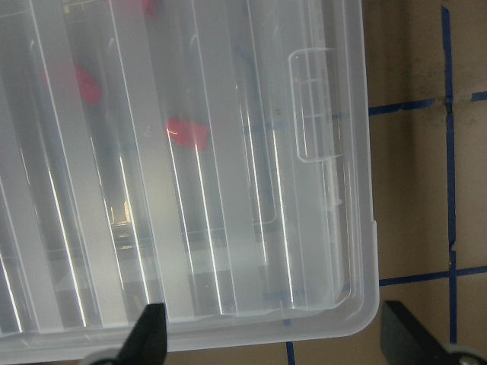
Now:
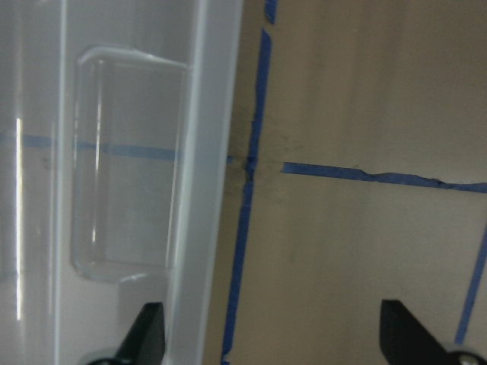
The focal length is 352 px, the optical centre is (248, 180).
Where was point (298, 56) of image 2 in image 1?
[469, 17]
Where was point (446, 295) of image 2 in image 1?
out of view
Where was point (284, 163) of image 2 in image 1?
[472, 94]
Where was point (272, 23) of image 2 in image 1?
[447, 0]
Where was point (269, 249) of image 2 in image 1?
[472, 159]
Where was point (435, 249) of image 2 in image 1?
out of view
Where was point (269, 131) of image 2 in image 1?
[458, 74]
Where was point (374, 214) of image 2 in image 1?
out of view
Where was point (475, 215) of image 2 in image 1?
out of view
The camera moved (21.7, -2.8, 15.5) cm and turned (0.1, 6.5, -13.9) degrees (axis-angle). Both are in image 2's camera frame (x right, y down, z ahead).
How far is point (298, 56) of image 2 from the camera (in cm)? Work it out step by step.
Same point in image 1: (469, 17)
Lens distortion: small
Corrected for the turn = (469, 17) rotated by (-0.1, -6.5, 13.9) degrees = (447, 78)
Shift in x = 447 - 298 = 149 px
Pixels from centre = 447 - 248 = 199 px
Depth = (focal length · move right - pixels from centre · move ahead) / shift = (352 · 21.7 - 199 · 15.5) / 149 = (7638.4 - 3084.5) / 149 = 4553.9 / 149 = 30.6 cm
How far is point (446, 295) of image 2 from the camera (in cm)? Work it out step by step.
Same point in image 1: out of view, so can't triangulate
Depth ≈ 35.5 cm
